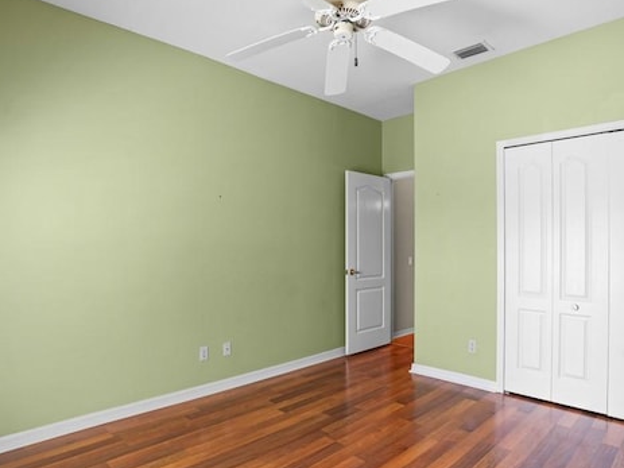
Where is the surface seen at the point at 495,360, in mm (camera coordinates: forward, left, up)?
(3555, -1624, -1121)

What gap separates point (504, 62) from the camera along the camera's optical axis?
11.7 feet

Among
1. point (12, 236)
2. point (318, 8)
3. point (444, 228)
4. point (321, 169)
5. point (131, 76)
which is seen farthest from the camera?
point (321, 169)

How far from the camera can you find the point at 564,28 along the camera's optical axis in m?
3.12

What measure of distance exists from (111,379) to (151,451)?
0.75 meters

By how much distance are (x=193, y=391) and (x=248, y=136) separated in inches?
93.2

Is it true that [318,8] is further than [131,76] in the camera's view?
No

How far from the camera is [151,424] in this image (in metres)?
3.15

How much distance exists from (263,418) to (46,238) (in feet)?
6.49

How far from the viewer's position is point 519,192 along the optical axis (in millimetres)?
3469

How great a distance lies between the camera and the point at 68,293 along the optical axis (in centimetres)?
305

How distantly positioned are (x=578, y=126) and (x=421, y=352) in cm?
246

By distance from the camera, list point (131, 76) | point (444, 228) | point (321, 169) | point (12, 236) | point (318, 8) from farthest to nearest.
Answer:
point (321, 169) > point (444, 228) > point (131, 76) > point (12, 236) > point (318, 8)

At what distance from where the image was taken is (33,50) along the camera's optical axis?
2.96 m

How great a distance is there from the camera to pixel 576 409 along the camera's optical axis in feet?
10.2

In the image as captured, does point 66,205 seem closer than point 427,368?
Yes

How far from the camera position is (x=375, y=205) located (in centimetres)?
517

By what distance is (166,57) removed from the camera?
141 inches

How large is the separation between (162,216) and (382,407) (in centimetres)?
235

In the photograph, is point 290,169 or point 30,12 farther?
point 290,169

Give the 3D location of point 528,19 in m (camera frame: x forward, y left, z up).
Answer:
(2.99, -1.59, 1.57)

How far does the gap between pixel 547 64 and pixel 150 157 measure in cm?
331

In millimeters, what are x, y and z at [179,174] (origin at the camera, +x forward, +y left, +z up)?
(3634, 1098, 495)
